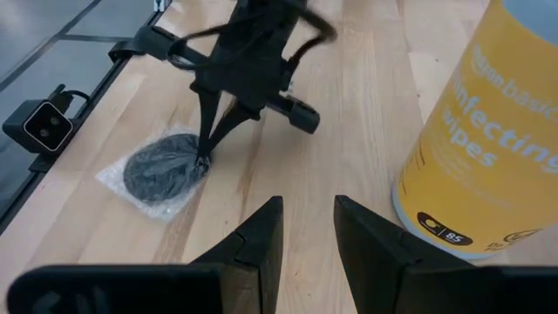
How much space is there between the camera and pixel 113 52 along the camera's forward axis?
1.438 ft

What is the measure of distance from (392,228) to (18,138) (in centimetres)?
38.2

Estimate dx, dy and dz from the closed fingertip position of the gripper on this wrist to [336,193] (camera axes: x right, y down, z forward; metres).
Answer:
(0.046, 0.017, 0.173)

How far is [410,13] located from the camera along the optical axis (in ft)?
1.545

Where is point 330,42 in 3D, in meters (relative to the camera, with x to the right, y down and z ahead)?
(0.077, -0.177, 0.431)

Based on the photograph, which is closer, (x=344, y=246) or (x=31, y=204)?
(x=344, y=246)

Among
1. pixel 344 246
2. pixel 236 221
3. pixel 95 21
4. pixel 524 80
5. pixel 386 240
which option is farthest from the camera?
pixel 95 21

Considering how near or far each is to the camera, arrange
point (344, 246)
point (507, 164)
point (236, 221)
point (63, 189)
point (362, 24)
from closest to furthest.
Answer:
point (344, 246), point (507, 164), point (236, 221), point (63, 189), point (362, 24)

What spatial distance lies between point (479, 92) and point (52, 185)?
0.390 m

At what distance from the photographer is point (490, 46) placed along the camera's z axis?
0.134 metres

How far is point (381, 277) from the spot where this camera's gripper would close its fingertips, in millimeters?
45

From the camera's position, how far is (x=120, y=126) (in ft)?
1.149

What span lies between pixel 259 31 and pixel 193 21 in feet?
1.068

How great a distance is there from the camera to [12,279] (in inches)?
9.76

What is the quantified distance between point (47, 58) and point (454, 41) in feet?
7.563

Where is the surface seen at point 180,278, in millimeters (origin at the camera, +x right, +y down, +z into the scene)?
(-12, 15, 35)

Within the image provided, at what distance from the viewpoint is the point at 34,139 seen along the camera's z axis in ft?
0.976

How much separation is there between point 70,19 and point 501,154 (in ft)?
9.164

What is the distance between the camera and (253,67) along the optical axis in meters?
0.244

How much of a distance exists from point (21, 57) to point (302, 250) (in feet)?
8.071

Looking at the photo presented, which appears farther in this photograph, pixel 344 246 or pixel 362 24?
pixel 362 24

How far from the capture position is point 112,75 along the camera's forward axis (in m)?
0.411

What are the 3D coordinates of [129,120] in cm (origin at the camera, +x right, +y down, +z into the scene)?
(-19.2, -4.7, 35.6)

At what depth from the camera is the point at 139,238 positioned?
26.4 centimetres

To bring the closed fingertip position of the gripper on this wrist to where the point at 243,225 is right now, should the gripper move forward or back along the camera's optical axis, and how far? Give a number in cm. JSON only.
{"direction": "back", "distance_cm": 3.1}

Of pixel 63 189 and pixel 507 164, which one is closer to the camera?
pixel 507 164

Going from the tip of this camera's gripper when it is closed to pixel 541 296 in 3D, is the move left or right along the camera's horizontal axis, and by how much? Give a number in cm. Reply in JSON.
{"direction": "right", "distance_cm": 2.2}
